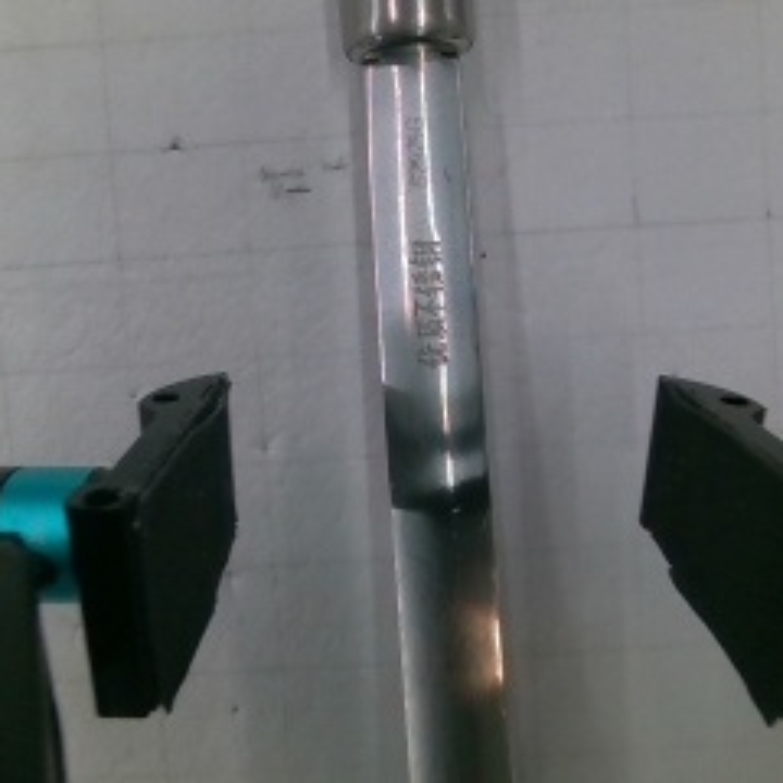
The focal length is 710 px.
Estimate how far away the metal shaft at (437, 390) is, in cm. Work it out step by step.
Physical span ≈ 1.6 cm
Endpoints: (386, 393), (481, 388)
Span in pixels = √((481 - 386)² + (393 - 388)²) = 95 px
Depth = focal length · physical span / span in pixels = 710 · 1.6 / 95 = 12.0 cm
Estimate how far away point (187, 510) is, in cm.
8.1
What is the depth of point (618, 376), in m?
0.131
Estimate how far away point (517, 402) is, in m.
0.131
